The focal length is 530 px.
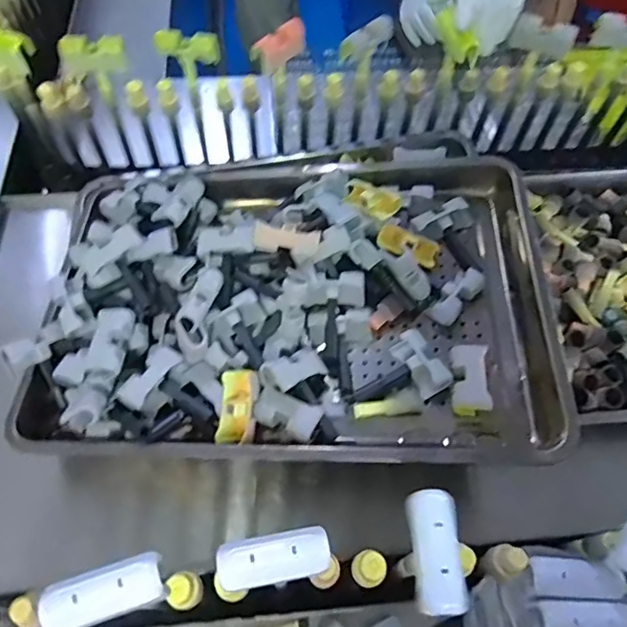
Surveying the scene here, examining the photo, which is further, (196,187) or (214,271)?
(196,187)

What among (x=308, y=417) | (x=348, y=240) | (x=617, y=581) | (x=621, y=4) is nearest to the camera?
(x=617, y=581)

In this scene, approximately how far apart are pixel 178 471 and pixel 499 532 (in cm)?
52.7

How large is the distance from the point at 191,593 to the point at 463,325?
0.398 m

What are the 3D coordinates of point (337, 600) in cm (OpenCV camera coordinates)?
(2.4, 29.6, 56.5)

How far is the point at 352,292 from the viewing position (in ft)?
2.070

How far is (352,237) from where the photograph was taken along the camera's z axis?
661 mm

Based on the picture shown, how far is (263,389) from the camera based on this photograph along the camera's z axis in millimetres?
572

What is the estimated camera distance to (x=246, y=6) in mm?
1580

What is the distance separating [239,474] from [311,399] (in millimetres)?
165

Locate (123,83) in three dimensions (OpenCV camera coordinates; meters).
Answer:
(-0.249, -0.302, 0.680)

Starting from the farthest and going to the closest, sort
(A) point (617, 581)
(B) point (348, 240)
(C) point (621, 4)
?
(C) point (621, 4) → (B) point (348, 240) → (A) point (617, 581)

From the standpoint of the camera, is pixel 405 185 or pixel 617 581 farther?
pixel 405 185

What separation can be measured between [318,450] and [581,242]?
19.43 inches

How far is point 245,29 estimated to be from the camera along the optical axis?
1.657 meters

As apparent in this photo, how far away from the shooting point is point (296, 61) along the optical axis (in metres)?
0.923

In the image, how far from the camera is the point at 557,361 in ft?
1.777

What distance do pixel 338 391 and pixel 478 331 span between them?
0.584ft

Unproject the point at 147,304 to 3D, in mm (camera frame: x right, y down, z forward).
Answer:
(-194, -11, 619)

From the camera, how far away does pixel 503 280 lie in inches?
25.48

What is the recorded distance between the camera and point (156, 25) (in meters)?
1.526

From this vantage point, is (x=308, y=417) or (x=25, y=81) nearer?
(x=308, y=417)

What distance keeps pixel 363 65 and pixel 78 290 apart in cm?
45.7
